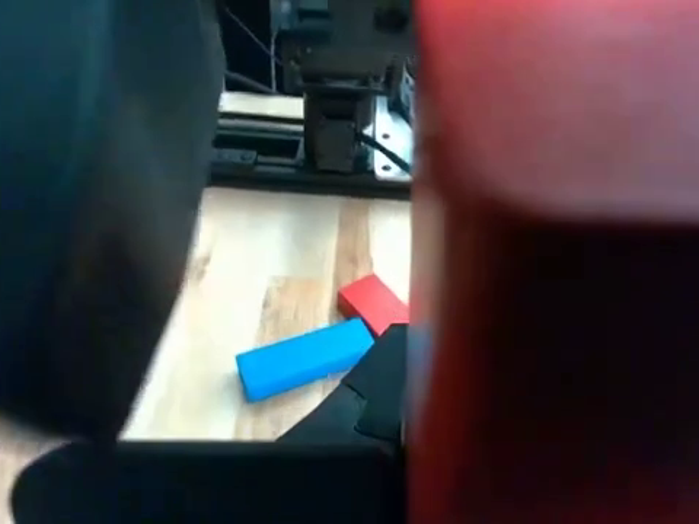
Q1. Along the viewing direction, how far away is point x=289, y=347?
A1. 27.0 cm

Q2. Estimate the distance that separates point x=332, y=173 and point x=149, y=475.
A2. 37.4 cm

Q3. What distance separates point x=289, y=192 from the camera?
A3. 40.5 cm

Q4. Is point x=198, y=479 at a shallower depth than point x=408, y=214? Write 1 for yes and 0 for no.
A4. 1

